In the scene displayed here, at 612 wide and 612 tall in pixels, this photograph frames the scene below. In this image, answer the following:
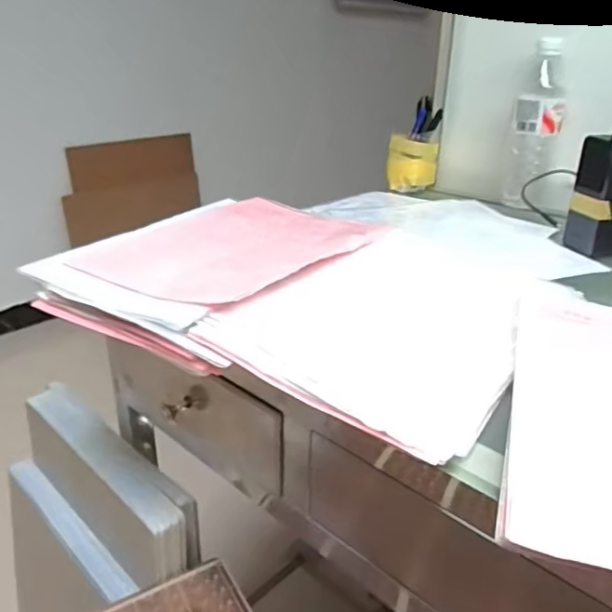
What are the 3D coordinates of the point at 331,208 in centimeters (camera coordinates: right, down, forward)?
(3.7, -13.9, 81.5)

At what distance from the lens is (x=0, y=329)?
6.411 ft

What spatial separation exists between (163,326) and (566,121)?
683 mm

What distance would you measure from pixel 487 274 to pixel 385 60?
7.740 feet

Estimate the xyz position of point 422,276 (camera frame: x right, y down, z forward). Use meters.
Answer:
(0.113, -0.028, 0.554)

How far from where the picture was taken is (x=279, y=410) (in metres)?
0.440

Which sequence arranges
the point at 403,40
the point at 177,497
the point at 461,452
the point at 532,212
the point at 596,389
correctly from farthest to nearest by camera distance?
the point at 403,40
the point at 532,212
the point at 177,497
the point at 596,389
the point at 461,452

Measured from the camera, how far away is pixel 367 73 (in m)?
2.705

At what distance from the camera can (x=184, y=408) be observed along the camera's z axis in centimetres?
53.8

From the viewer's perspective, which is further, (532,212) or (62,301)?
(532,212)

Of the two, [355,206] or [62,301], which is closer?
[62,301]

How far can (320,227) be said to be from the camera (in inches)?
26.63

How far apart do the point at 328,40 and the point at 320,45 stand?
47 millimetres

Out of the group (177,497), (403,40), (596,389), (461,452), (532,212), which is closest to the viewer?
(461,452)

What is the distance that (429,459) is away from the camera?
1.078 feet

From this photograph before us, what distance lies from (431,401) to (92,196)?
1.993 meters

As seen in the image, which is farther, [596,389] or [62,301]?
[62,301]

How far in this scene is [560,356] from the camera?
45.6 centimetres

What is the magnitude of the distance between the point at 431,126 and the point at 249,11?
210.0cm

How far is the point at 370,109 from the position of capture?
2770mm

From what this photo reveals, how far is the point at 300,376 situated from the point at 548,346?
0.698 feet

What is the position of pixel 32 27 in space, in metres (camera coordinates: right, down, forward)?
(-1.175, -1.195, 2.448)

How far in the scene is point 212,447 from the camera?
1.718 ft
